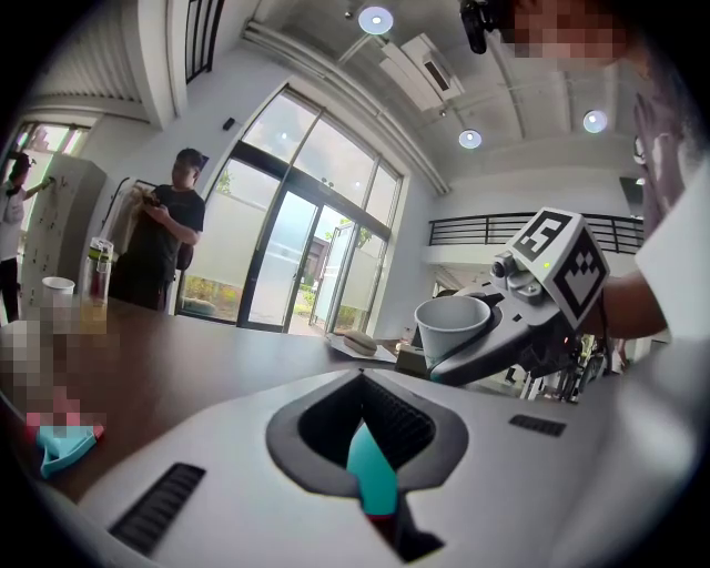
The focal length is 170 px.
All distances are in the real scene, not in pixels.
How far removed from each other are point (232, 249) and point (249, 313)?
0.958 meters

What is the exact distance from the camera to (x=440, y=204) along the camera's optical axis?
4208 mm

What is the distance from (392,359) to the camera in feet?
1.999

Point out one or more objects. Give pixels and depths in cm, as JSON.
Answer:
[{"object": "container", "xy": [450, 323], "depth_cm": 18.1}]

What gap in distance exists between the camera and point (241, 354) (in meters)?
0.339

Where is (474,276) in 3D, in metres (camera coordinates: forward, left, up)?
(4.233, -3.331, 0.224)

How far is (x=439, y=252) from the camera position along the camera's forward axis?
12.736ft

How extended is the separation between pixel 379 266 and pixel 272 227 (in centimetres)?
231.8

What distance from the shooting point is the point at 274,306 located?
2475mm

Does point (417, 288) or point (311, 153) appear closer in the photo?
point (311, 153)

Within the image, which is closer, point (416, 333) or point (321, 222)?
point (416, 333)

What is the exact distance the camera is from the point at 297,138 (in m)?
2.276

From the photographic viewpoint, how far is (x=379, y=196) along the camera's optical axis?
11.662 ft

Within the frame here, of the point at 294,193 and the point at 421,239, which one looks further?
the point at 421,239

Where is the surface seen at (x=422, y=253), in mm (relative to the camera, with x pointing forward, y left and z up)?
(4195, -1690, 817)

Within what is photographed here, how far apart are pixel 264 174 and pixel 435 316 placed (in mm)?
2990

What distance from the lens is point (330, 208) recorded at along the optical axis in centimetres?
286.9

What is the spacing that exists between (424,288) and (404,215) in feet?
6.647
